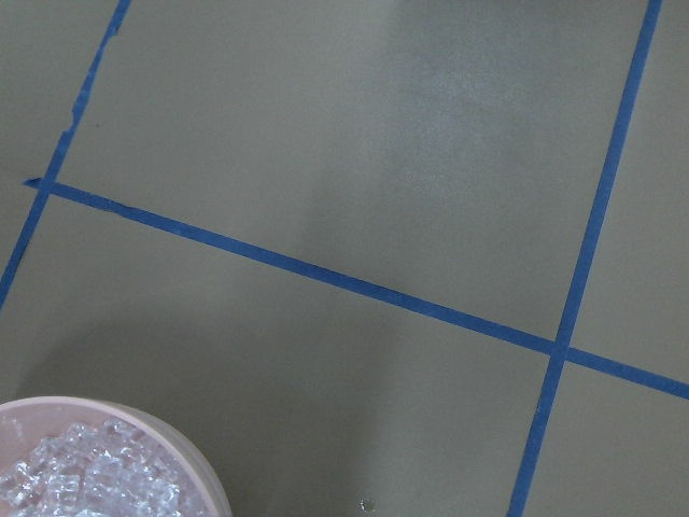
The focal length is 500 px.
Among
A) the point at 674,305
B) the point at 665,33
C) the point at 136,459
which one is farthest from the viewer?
the point at 665,33

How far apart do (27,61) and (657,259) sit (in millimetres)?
511

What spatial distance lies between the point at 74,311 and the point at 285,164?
0.192 metres

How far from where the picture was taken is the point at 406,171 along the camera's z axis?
375 millimetres

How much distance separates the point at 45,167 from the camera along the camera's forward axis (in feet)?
1.277

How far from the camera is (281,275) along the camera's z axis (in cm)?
36.8

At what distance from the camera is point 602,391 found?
346 millimetres

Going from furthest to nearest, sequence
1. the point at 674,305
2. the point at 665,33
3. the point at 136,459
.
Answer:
the point at 665,33, the point at 674,305, the point at 136,459

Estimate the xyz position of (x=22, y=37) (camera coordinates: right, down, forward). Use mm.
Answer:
(-267, -181, 408)

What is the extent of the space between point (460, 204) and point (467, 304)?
7.4cm

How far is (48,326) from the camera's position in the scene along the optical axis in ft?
1.214

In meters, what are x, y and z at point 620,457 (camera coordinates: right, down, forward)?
(0.187, 0.137, 0.339)

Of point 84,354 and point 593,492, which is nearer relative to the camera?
point 593,492

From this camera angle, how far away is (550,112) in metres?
0.377

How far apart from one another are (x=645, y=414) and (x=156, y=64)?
1.467 ft

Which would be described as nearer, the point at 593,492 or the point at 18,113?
the point at 593,492

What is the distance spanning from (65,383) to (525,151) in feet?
1.251

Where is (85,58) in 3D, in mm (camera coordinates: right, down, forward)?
(-210, -160, 402)

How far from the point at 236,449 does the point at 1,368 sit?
0.186 meters

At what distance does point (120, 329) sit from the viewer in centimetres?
36.7

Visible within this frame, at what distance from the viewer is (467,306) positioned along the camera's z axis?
1.175ft

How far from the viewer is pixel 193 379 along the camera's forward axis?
35.9cm
